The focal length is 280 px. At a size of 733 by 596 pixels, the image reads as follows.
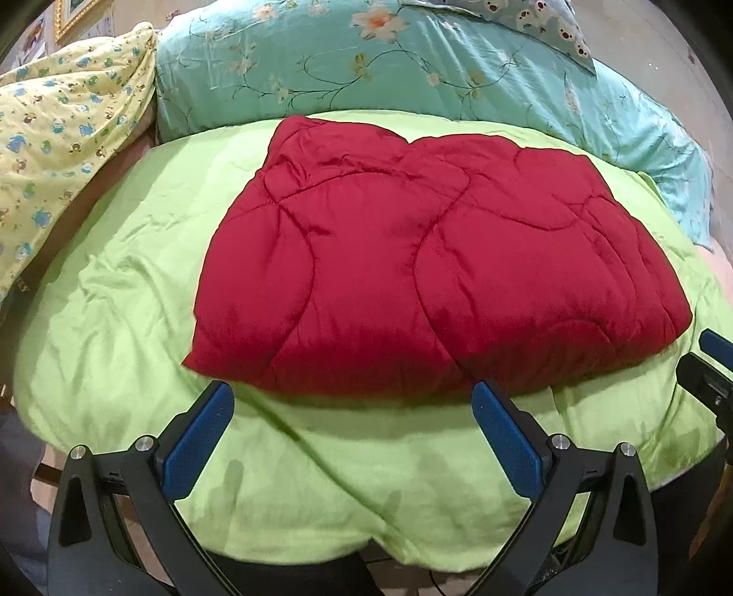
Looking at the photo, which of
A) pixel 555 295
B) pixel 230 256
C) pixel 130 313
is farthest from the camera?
pixel 130 313

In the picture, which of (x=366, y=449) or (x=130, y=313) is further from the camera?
(x=130, y=313)

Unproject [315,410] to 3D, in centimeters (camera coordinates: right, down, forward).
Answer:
(-2.7, 8.0, 19.1)

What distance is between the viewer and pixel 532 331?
13.9cm

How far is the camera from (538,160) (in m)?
0.246

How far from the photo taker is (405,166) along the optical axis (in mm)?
226

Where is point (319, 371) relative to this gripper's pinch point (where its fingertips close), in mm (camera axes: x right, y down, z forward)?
(-19, 5, 23)

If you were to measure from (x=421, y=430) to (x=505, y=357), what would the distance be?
8.2 cm

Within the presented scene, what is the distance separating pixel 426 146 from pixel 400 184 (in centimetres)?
12.3

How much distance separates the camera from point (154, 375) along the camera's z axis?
0.187 m

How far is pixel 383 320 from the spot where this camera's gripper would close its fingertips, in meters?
0.033

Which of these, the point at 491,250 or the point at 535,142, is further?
the point at 535,142

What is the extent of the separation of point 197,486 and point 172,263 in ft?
0.837

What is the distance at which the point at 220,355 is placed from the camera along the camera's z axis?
155 millimetres

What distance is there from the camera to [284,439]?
6.89 inches

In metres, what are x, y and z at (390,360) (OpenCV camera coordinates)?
(0.020, 0.033, 0.148)

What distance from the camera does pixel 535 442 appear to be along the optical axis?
2.40 inches

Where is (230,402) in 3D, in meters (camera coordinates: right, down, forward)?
(-0.050, 0.042, 0.101)

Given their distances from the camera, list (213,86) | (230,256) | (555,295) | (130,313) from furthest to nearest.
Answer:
(213,86) → (130,313) → (230,256) → (555,295)

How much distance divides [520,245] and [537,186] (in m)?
0.105

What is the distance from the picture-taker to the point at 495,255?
15.9 centimetres

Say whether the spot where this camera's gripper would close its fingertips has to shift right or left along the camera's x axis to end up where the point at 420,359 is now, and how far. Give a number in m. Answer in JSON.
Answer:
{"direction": "right", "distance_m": 0.037}

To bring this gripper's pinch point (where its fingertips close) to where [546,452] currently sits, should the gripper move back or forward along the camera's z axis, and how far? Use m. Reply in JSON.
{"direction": "back", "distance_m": 0.075}

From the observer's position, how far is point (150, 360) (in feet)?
0.667

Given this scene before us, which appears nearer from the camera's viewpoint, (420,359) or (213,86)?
(420,359)

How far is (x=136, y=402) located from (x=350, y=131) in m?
0.317
